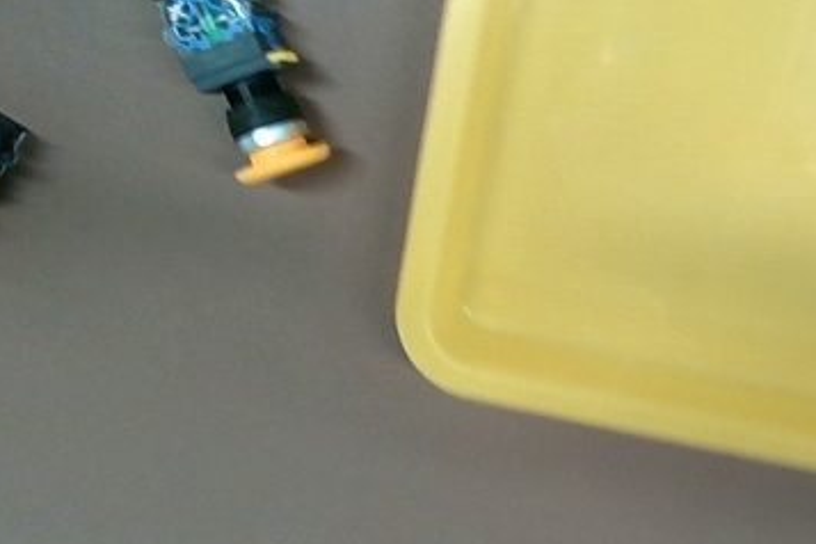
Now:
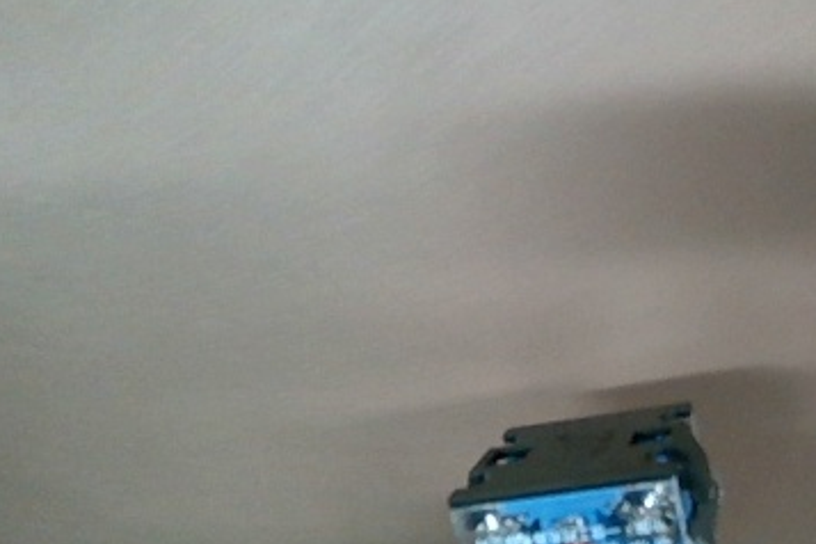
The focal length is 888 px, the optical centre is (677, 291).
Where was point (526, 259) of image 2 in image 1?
[100, 23]
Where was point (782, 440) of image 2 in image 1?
[192, 151]
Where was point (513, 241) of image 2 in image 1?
[96, 12]
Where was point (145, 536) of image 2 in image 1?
out of view
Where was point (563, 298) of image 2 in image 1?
[111, 47]
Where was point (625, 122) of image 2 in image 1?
out of view
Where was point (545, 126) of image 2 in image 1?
out of view
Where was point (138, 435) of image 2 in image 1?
out of view
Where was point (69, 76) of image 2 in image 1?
out of view
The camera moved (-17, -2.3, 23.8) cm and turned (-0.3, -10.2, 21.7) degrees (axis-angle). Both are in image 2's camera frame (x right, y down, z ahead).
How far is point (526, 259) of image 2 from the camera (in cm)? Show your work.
Same point in image 1: (100, 23)
Lens distortion: too large to triangulate
Depth: about 16.7 cm
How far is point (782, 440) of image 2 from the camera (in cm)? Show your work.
Same point in image 1: (192, 151)
Lens distortion: small
Without the rotation = (192, 151) rotated by (0.3, 10.2, -21.7) degrees = (361, 304)
Parallax in x = 361 - 782 = -421 px
Pixels from centre = 361 - 677 = -316 px
Depth = (focal length * move right - pixels from centre * move ahead) / parallax = (888 * (-17) - (-316) * 23.8) / (-421) = (-15096 - (-7520.8)) / (-421) = -7575.2 / (-421) = 18.0 cm
